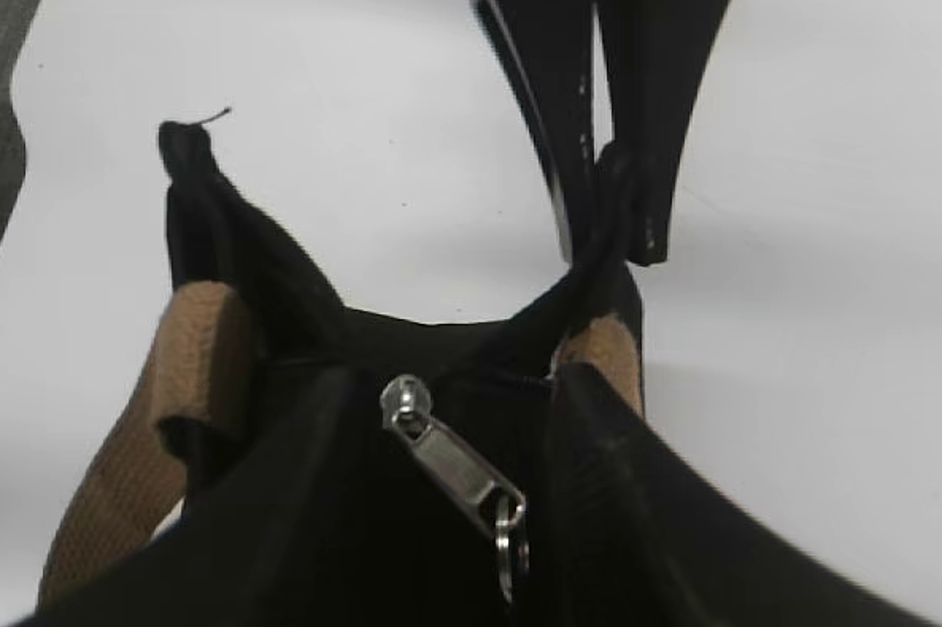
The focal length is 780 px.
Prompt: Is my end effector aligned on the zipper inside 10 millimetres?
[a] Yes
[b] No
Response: [b]

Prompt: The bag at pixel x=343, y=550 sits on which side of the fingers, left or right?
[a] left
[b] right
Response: [a]

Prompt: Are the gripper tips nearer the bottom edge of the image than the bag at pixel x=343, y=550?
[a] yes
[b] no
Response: [b]

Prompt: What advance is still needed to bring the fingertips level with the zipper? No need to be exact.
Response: 9 millimetres

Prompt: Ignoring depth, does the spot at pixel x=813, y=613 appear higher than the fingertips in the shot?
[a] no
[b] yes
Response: [a]

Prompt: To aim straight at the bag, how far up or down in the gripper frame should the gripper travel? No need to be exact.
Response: 4 millimetres down

